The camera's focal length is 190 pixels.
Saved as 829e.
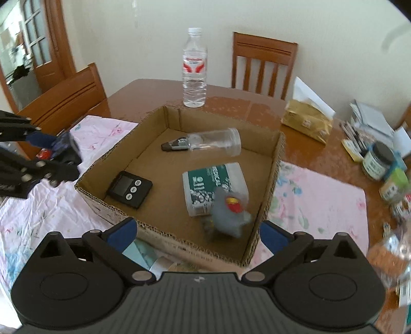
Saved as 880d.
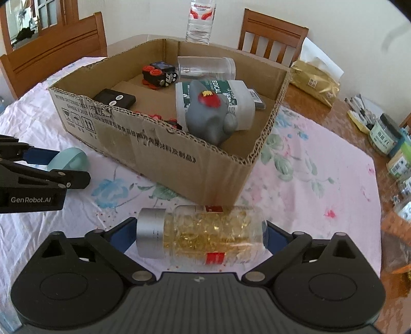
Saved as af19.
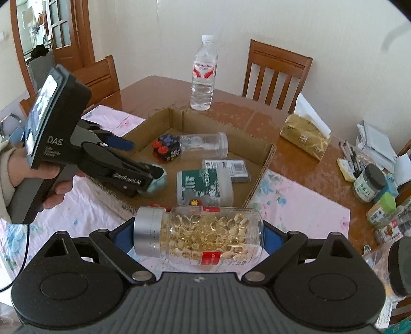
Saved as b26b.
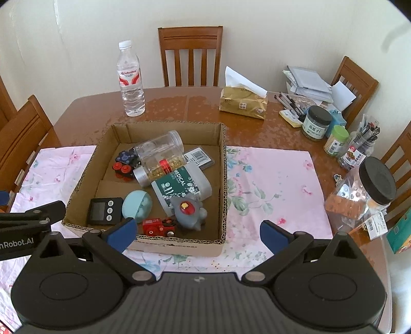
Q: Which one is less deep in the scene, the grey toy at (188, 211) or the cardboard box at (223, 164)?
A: The grey toy
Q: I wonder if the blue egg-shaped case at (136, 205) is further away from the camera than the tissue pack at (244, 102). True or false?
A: False
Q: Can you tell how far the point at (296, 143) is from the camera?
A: 45.3 cm
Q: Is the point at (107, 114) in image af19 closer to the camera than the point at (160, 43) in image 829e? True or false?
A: True
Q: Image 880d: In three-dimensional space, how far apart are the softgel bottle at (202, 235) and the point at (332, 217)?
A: 17.2 cm
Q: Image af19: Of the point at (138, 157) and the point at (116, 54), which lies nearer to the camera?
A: The point at (138, 157)
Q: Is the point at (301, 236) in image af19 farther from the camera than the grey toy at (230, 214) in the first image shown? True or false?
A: False
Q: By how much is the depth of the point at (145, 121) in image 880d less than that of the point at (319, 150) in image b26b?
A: 31.3 cm
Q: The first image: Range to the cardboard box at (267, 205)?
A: 21.1 cm
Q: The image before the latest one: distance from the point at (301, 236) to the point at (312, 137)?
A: 42.0 cm
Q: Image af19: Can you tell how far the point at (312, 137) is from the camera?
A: 41.0 cm
